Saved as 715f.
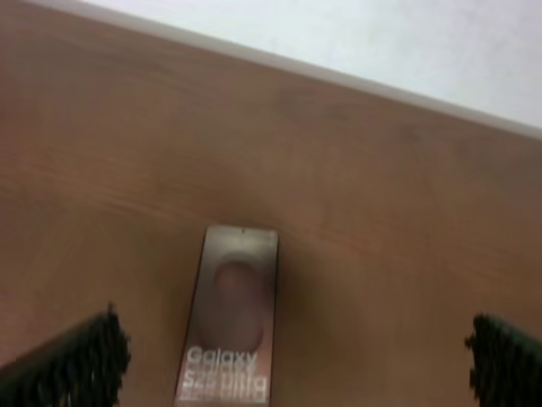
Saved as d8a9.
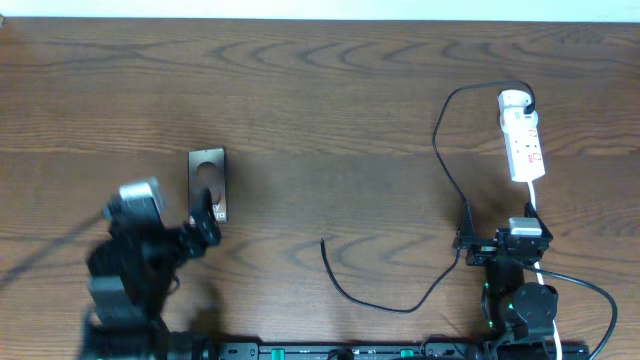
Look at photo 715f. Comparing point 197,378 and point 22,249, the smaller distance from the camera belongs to point 197,378.
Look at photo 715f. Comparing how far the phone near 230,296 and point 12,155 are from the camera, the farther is point 12,155.
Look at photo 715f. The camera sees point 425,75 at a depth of 564 mm.
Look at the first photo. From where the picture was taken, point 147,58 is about 540 mm away.
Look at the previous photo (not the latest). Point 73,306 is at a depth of 327 mm.
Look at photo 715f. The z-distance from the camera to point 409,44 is 531 mm.
